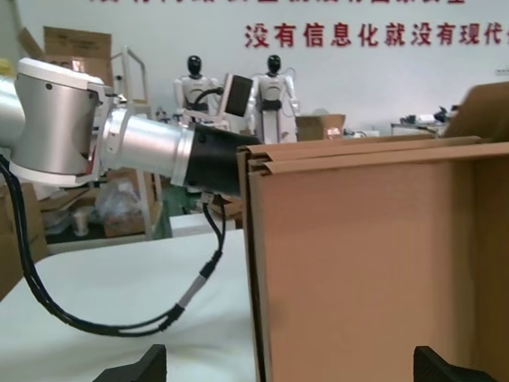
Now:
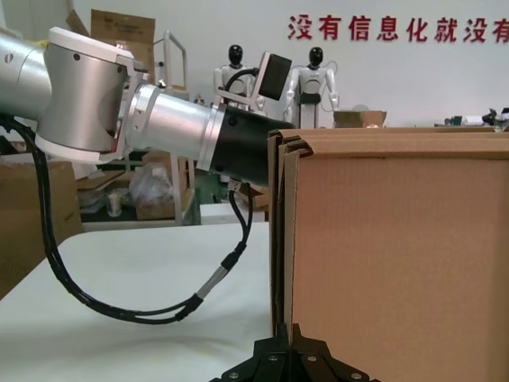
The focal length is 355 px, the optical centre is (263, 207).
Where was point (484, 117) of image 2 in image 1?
[435, 115]
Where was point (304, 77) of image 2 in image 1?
[264, 85]
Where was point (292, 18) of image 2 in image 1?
[248, 27]
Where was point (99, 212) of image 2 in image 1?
[65, 232]
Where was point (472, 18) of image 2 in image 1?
[417, 22]
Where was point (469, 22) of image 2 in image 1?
[415, 26]
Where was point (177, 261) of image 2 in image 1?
[155, 274]
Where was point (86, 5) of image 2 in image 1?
[36, 20]
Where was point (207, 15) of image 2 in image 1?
[163, 27]
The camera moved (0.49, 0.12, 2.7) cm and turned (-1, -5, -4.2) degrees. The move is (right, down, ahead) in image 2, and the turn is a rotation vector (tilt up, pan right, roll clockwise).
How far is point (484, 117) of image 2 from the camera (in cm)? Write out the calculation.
Match in image 1: (435, 115)
Lens distortion: small
With the camera's turn undone = (435, 115) rotated by (1, 5, 4.2) degrees = (483, 118)
Shift in x = 483 - 484 = -1 px, too small to triangulate
Depth ≈ 402.3 cm
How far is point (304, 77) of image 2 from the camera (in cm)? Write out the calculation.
Match in image 1: (264, 85)
Lens distortion: small
With the camera's turn undone = (264, 85) rotated by (1, 5, 4.2) degrees = (304, 79)
Shift in y = 79 - 77 = 2 px, too small to triangulate
Depth ≈ 359.7 cm
